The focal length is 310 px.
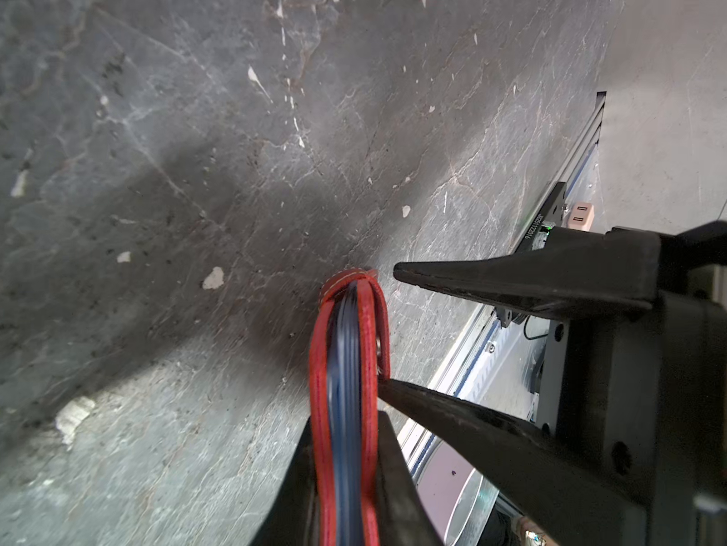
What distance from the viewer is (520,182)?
30.9 centimetres

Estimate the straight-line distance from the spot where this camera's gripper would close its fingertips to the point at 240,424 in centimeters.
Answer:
5.9

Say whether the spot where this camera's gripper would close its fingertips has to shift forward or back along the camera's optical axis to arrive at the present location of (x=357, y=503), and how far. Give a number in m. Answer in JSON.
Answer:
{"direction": "back", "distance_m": 0.032}

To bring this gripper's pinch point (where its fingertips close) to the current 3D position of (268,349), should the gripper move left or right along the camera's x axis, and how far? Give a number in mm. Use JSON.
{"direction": "left", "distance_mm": 35}

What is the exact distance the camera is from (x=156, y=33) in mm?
75

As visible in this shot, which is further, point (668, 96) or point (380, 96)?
point (668, 96)

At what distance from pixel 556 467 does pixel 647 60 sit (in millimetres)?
610

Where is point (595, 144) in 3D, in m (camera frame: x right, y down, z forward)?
(0.390, -0.203, 0.526)

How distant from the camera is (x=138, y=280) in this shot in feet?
0.288

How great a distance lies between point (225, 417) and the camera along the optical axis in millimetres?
123

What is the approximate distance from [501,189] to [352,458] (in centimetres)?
26.7

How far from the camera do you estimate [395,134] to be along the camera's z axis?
155 mm

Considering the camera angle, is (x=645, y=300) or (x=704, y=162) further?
(x=704, y=162)

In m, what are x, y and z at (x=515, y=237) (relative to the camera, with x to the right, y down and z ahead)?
(0.166, -0.037, 0.343)

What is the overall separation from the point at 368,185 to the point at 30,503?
6.06 inches

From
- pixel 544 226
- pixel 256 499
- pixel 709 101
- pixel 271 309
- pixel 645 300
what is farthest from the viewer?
pixel 709 101

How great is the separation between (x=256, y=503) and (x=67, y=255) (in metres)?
0.133

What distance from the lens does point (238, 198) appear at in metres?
0.103

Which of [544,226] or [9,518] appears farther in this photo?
[544,226]

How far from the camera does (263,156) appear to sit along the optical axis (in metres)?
0.106

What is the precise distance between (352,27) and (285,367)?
0.453 feet

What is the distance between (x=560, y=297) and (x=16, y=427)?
0.511 ft

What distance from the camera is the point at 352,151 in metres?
0.136

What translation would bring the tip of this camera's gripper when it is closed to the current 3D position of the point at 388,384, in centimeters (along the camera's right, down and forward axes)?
(1.4, -0.9, 1.8)

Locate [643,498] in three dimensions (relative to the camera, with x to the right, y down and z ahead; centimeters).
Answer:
(6.9, 5.2, 8.2)

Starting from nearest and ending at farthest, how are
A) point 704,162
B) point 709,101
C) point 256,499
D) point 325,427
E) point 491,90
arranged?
point 325,427 < point 256,499 < point 491,90 < point 709,101 < point 704,162

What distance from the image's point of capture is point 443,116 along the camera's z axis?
0.183m
